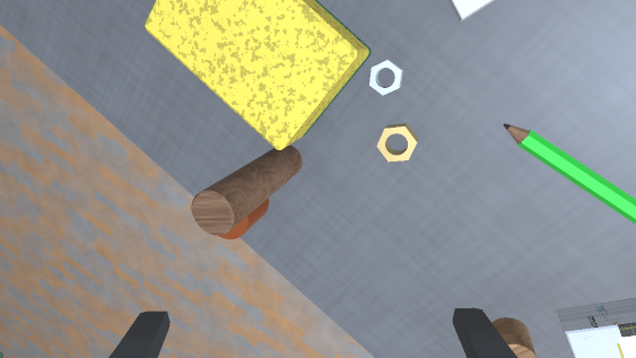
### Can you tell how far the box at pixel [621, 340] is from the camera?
Approximately 19.7 centimetres.

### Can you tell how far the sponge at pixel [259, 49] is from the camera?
Approximately 18.6 centimetres.

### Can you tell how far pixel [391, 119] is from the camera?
Approximately 21.7 centimetres.

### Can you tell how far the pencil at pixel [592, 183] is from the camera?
Approximately 18.8 centimetres.

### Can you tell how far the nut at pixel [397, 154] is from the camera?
Approximately 21.4 centimetres.

